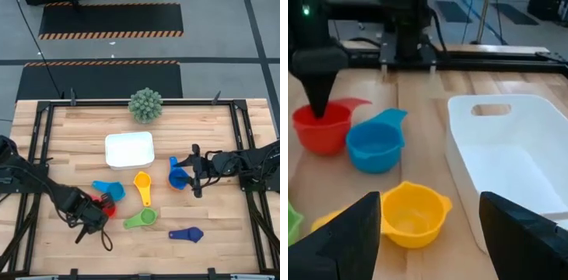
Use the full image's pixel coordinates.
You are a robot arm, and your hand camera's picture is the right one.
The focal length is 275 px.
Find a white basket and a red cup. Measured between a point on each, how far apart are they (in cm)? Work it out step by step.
White basket: at (537, 161), depth ≈ 38.9 cm
Red cup: at (322, 127), depth ≈ 35.5 cm
Difference in the image plane ≈ 29.9 cm
Depth difference = 38.9 − 35.5 = 3.4 cm
Distance = √(difference in the image plane² + depth difference²) = √(29.9² + 3.4²) = 30.1 cm
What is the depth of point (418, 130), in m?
0.45
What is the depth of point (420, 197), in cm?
30.4
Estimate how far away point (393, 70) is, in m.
0.63
